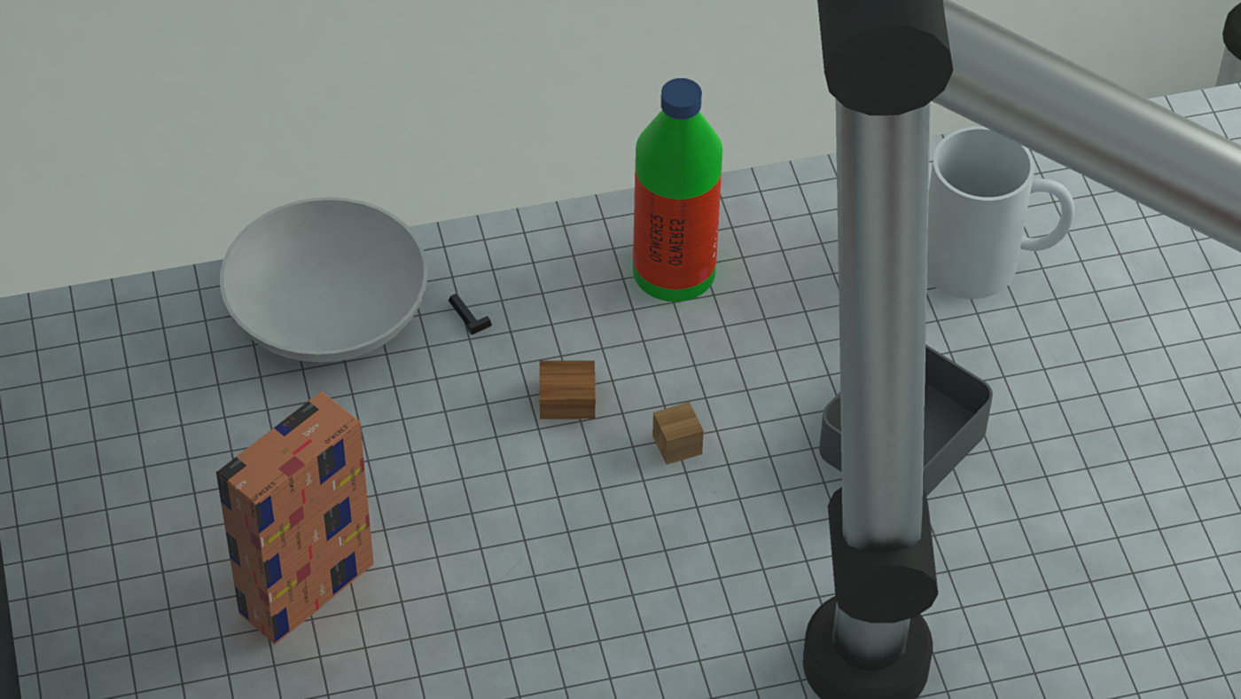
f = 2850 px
> What does the block at (x=677, y=433) measure across, in feet?
Looks like 0.1 feet.
> What's the distance from my viewpoint to the bowl at (x=323, y=278), in feet?
Somewhere near 7.3 feet.
> How far should the jaws open to grab the bottle at (x=676, y=198), in feet?
0.2 feet or so.
